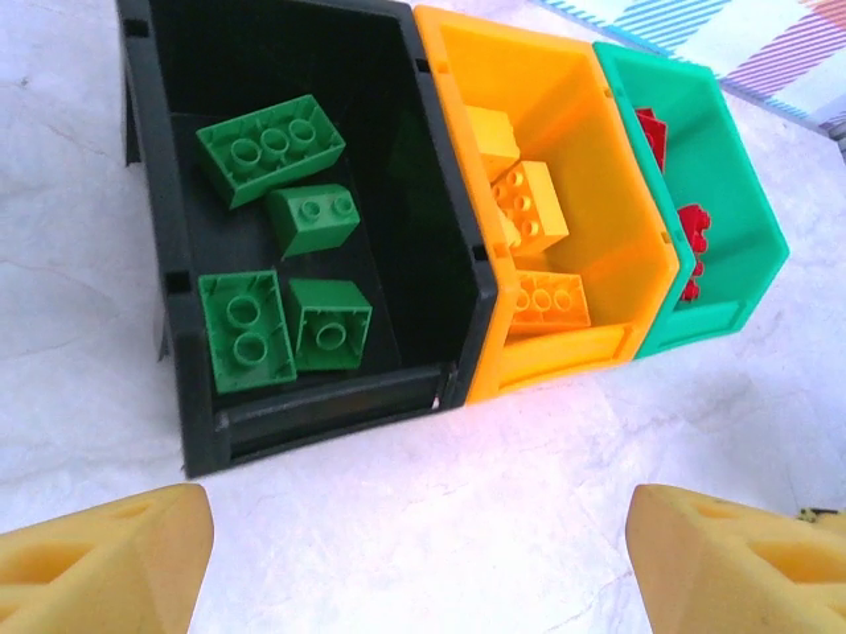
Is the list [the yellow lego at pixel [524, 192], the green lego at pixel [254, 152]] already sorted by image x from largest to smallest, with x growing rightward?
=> yes
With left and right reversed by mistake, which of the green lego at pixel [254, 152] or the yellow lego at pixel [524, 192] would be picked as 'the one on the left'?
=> the yellow lego
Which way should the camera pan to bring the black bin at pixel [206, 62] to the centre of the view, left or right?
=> left
